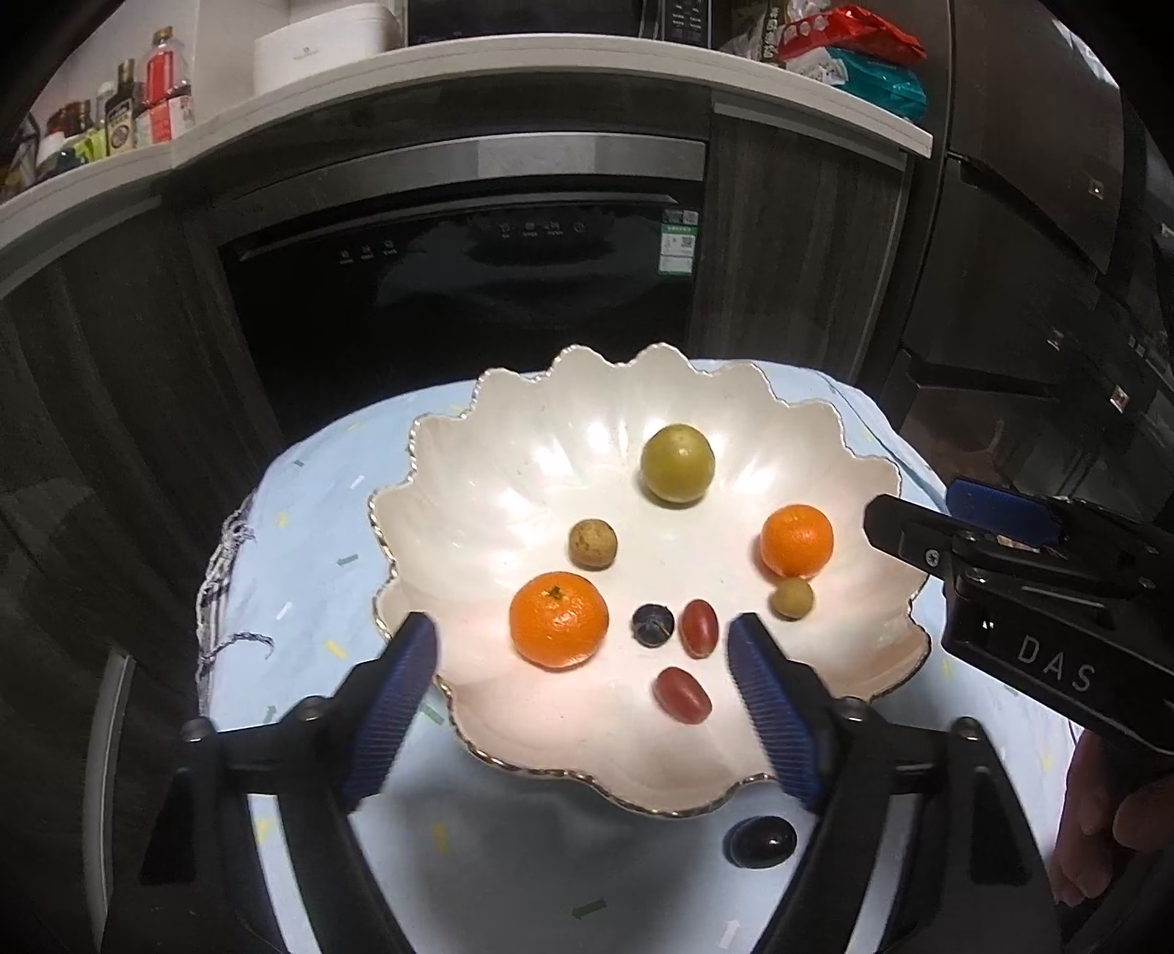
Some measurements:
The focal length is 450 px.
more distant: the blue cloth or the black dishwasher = black dishwasher
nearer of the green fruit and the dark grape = dark grape
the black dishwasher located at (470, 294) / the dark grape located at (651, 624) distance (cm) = 43.5
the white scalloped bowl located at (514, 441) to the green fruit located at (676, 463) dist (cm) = 10.1
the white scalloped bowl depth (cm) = 28.0
